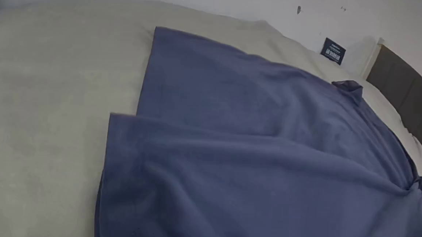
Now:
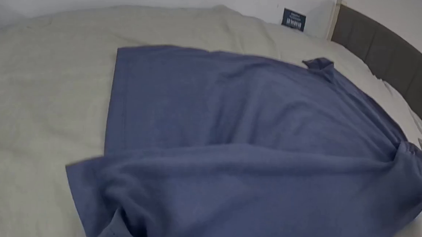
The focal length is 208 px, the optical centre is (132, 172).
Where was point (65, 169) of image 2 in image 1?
moved
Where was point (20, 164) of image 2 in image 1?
out of view
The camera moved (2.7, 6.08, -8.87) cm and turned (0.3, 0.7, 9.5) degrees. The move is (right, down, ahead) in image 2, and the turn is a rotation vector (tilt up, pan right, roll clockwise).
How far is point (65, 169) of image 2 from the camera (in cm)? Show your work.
Match in image 1: it moved, so can't triangulate
Estimated depth ≈ 18.2 cm
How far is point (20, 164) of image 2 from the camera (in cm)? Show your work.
Match in image 1: out of view, so can't triangulate
Estimated depth ≈ 18.7 cm
